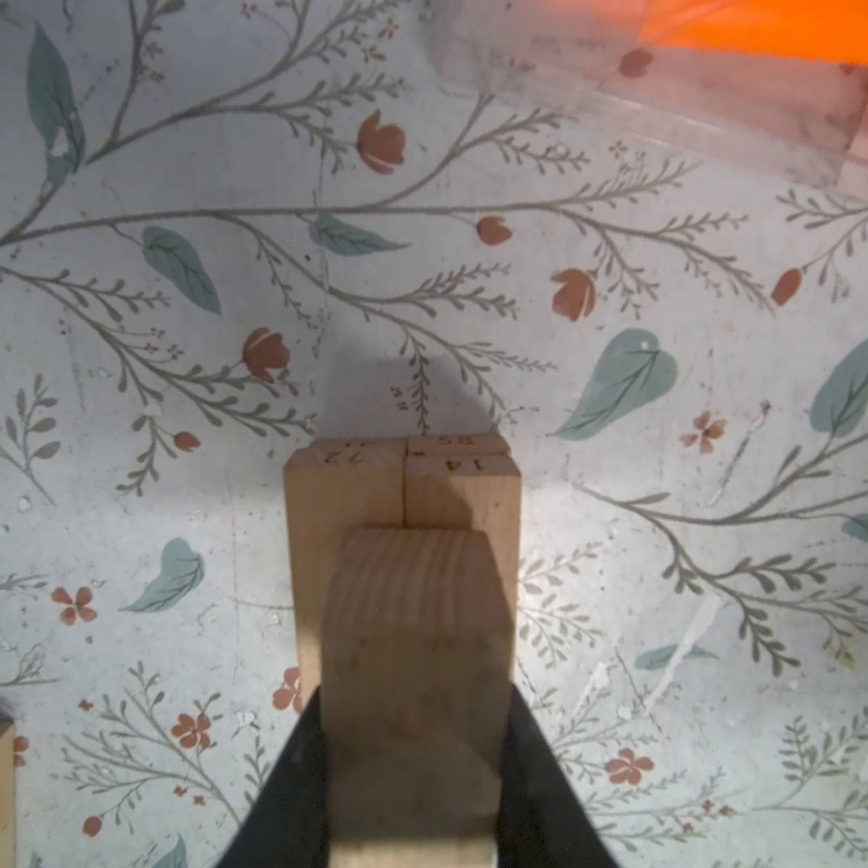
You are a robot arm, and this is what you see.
Prompt: how much do we shift the wrist sideways to center the fingers on the tan block at column 416, row 639
(in centimetres)
Response: Right 0.1 cm

Prompt: Please tell me how far I should go up or down in the tool frame to center on the tan block at column 416, row 639. (in centimetres)
Response: Up 3.0 cm

